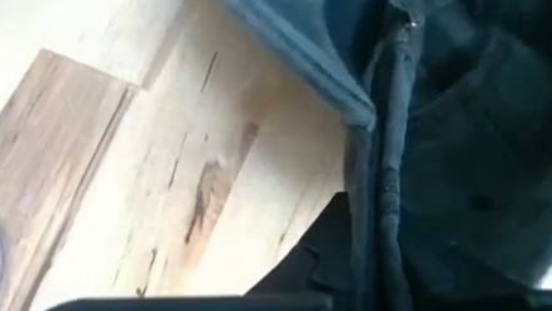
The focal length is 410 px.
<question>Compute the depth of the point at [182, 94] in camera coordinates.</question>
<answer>Estimated at 16.4 cm.</answer>
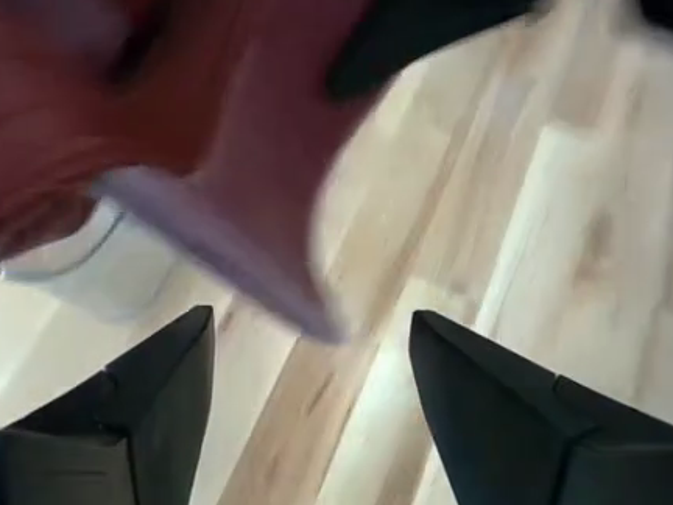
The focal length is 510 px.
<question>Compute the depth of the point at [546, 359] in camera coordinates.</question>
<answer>Estimated at 29.4 cm.</answer>
